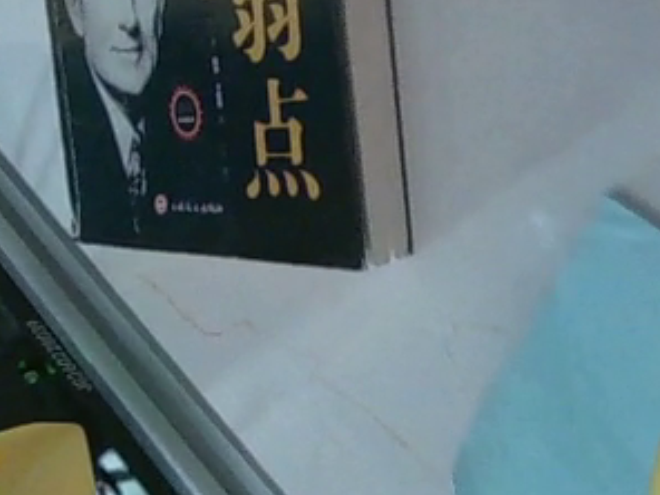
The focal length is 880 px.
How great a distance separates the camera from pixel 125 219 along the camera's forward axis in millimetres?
300

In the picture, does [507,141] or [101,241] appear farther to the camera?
[101,241]

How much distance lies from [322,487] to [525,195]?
12.3cm

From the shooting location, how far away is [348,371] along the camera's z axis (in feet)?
0.85

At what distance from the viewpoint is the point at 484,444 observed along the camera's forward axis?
23.1 centimetres

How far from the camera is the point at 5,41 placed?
0.36 meters

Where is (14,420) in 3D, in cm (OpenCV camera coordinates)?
(-12.0, 6.5, 34.5)

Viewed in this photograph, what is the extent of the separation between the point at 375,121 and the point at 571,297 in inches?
2.59

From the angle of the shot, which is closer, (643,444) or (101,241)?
(643,444)

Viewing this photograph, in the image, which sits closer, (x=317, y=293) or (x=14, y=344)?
(x=317, y=293)

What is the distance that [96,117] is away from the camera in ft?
0.99

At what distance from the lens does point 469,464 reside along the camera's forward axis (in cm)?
23.6

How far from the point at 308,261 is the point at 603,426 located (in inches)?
3.33

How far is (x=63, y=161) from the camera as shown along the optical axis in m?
0.35

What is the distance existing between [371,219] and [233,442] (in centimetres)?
12.1

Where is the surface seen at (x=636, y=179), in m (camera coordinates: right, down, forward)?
(0.066, -0.015, 0.187)

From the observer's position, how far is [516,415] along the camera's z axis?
8.72 inches
